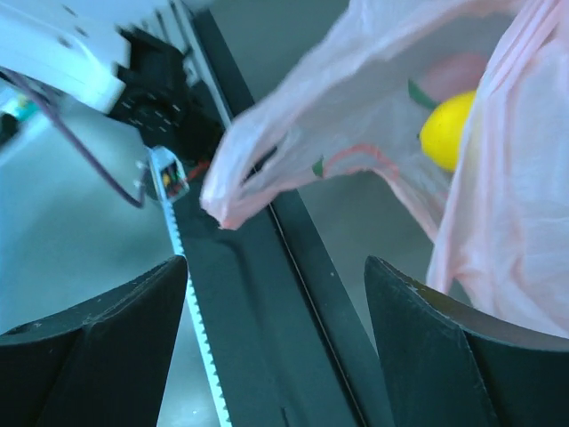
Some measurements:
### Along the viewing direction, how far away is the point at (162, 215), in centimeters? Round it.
44

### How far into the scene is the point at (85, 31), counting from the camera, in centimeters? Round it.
28

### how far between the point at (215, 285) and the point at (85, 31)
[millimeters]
260

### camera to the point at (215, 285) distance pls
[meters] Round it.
0.38

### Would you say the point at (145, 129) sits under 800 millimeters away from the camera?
Yep

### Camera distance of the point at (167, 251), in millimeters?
422

